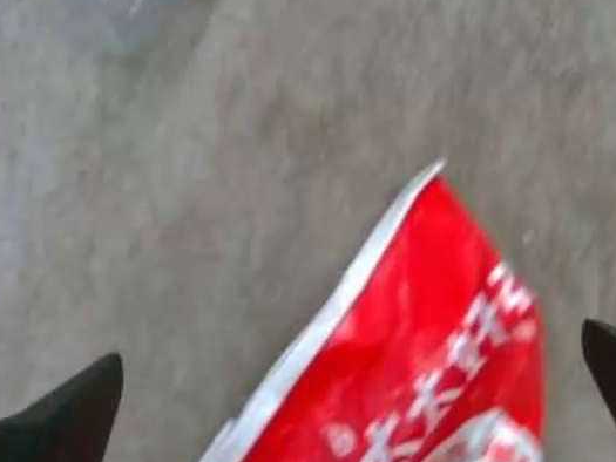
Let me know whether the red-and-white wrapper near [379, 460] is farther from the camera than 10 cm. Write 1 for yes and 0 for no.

1

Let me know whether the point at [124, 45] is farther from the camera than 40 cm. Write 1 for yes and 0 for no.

0

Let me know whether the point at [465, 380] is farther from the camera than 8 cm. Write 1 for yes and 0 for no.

1

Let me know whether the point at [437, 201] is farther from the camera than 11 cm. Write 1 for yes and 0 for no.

1

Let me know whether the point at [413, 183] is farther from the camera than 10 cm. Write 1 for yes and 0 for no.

1

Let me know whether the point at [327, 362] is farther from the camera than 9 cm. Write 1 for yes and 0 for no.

1

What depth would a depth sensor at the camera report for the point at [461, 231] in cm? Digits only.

21

